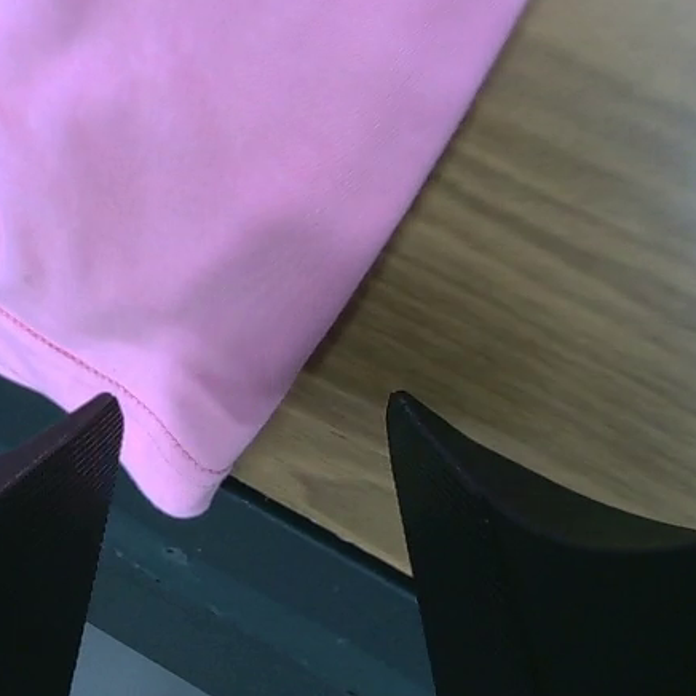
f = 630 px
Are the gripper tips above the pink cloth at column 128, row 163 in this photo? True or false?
False.
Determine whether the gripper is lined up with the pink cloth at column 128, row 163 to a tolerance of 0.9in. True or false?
false
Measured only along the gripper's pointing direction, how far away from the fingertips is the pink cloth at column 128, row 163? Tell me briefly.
The approach-axis offset between the TCP and the pink cloth at column 128, row 163 is 1.6in.
